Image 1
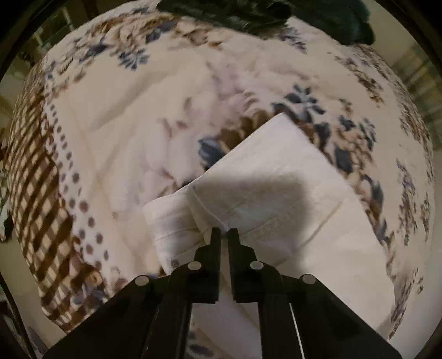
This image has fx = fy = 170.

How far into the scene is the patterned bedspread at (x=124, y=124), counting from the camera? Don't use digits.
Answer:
six inches
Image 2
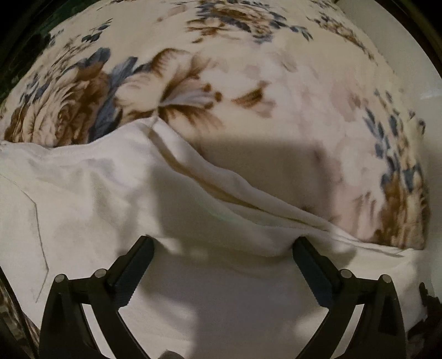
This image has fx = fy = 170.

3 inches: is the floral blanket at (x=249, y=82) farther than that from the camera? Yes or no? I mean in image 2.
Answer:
yes
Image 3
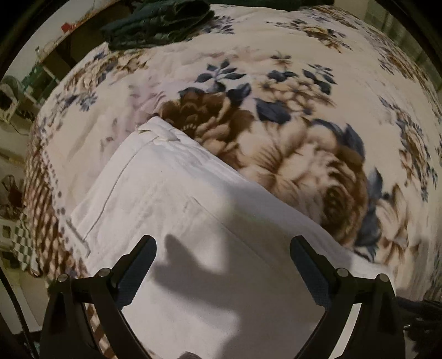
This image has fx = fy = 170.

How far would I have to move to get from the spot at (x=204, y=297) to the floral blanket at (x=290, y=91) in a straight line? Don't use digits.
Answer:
ten inches
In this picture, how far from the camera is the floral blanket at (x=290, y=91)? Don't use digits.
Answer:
seven inches
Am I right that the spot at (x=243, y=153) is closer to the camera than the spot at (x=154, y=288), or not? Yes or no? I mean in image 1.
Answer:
no
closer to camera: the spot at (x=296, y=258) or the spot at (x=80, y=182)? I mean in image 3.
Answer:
the spot at (x=296, y=258)
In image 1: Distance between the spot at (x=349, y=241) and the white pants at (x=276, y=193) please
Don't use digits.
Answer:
four inches
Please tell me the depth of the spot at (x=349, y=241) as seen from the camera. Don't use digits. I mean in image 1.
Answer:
five inches
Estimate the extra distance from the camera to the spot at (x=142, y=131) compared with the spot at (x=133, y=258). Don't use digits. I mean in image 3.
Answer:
three inches
